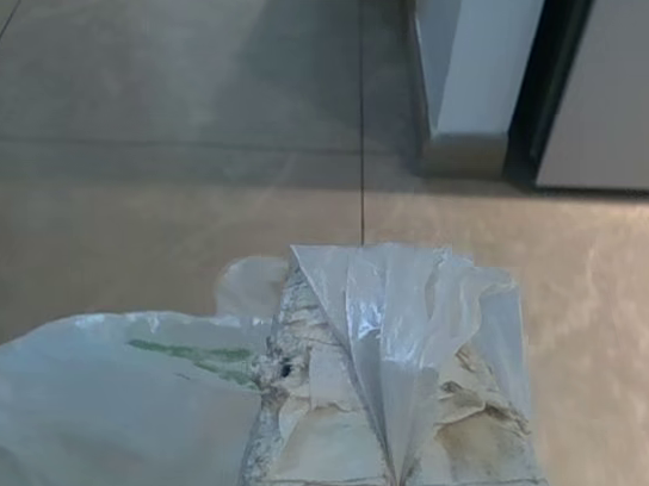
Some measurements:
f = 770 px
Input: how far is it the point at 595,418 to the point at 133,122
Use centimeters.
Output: The distance is about 78.4cm.
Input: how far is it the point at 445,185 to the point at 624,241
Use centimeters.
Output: The distance is about 25.4cm.
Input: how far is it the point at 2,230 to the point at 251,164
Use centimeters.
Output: The distance is about 35.3cm.
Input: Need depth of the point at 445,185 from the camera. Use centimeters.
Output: Roughly 112.2cm from the viewpoint.
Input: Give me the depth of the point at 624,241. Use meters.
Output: It's roughly 1.058m from the lens.
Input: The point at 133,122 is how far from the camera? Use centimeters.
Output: I'd say 119.5cm.
